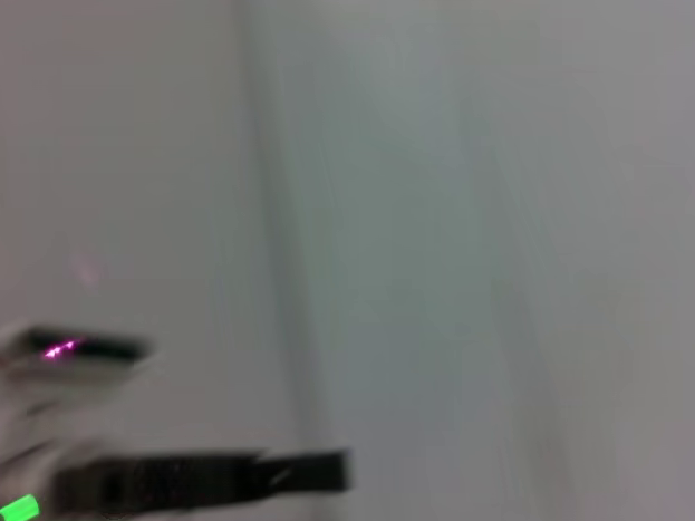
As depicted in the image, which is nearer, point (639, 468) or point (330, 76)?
point (639, 468)

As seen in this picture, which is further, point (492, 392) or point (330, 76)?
point (330, 76)

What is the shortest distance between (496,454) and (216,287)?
15.74 inches

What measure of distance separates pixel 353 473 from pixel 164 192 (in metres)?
0.438

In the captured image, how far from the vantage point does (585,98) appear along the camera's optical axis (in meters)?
0.737

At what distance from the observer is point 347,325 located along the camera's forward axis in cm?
90.1

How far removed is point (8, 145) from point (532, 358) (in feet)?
2.057

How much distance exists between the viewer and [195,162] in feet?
2.885

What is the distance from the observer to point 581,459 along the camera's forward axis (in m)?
0.727

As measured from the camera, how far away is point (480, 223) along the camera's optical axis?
79.7cm

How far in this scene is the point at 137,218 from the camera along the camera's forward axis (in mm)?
825

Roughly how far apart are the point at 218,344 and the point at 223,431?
0.355 ft

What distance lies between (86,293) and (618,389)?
593 millimetres

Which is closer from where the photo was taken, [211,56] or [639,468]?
[639,468]

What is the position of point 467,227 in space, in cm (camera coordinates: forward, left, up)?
(80.6, -14.4, 4.0)

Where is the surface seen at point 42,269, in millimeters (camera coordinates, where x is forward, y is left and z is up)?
(757, 336, -10)

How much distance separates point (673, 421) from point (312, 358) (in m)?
0.455

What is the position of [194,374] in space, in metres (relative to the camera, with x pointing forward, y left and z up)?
(0.837, 0.188, -0.140)

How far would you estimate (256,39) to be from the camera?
966mm

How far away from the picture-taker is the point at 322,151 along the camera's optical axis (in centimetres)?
92.7

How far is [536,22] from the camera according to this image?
771mm
